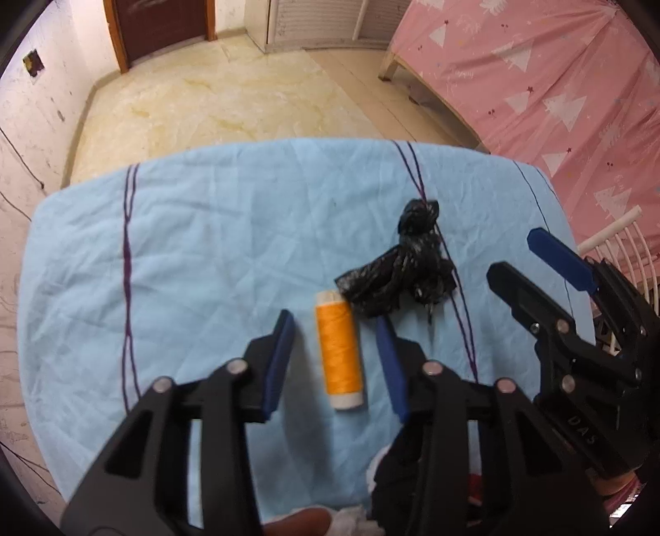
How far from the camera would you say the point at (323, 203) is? About 15.2 cm
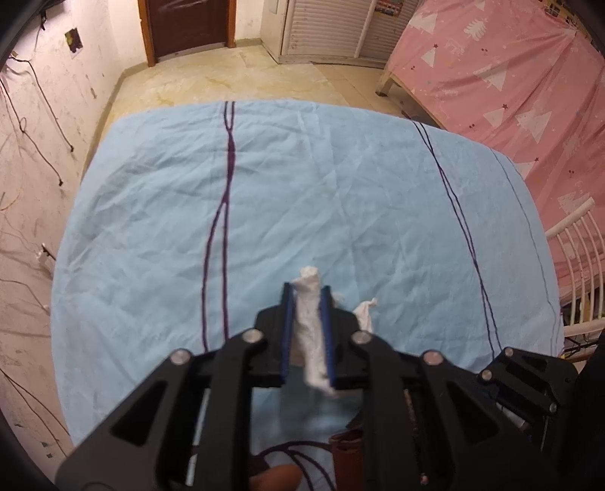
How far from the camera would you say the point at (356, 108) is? About 21.4 cm
